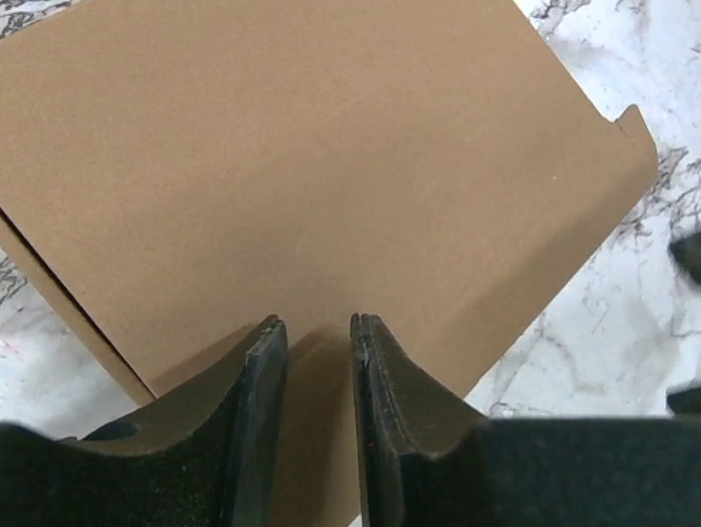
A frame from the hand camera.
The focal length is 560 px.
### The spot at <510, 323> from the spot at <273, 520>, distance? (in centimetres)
In the real scene, the spot at <510, 323> and the spot at <273, 520> are separated by 9.2 centimetres, point to point.

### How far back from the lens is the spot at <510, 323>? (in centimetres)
The spot at <510, 323> lies at roughly 17.7 centimetres from the camera.

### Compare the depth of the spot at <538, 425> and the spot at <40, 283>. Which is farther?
Between the spot at <538, 425> and the spot at <40, 283>, the object deeper in the scene is the spot at <40, 283>.

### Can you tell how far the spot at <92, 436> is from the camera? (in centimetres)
The z-distance from the camera to the spot at <92, 436> is 7.3 centimetres.

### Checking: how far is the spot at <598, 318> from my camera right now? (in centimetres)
The range from the camera to the spot at <598, 318> is 29.2 centimetres.

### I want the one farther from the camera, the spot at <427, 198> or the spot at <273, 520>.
For the spot at <427, 198> versus the spot at <273, 520>, the deeper object is the spot at <427, 198>.

